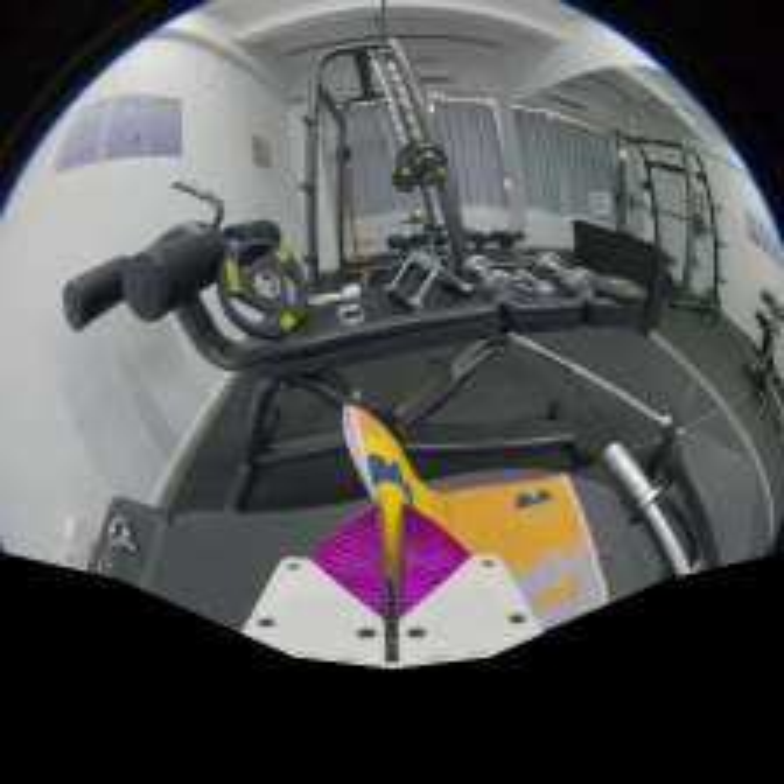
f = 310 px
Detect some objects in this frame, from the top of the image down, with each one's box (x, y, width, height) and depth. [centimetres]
1. gray curtain: [346, 102, 74, 115], 304.9 cm
2. black weight plate: [396, 140, 52, 46], 144.0 cm
3. black foam roller pad: [220, 220, 60, 25], 79.1 cm
4. black foam roller pad: [122, 234, 106, 88], 38.9 cm
5. black weight plate: [217, 242, 91, 98], 65.7 cm
6. chrome dumbbell handle: [308, 284, 52, 24], 74.3 cm

